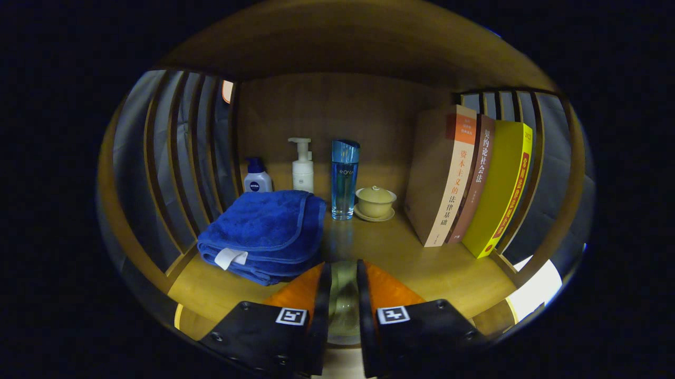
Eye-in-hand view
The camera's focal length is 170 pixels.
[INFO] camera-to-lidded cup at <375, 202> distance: 32.9 centimetres
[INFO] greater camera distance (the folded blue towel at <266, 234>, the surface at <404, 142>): the surface at <404, 142>
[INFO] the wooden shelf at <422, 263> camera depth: 23.9 centimetres
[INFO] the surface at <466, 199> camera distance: 24.0 centimetres
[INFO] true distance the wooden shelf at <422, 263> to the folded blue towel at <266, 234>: 24.1 centimetres
